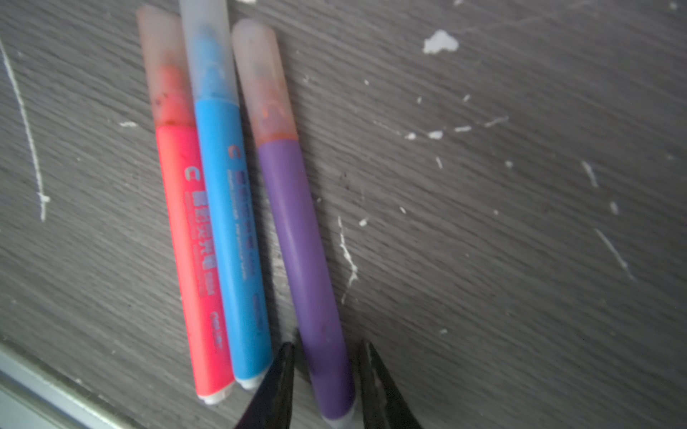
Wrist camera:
- nearer the camera? the spot at pixel (92, 280) or the capped purple pen @ (297, 230)
= capped purple pen @ (297, 230)
- Estimate the camera's range to the spot at pixel (316, 114). [centimetres]
= 8.9
- What depth would a depth sensor at the camera report for the spot at pixel (454, 86)? [centimetres]
= 8.3
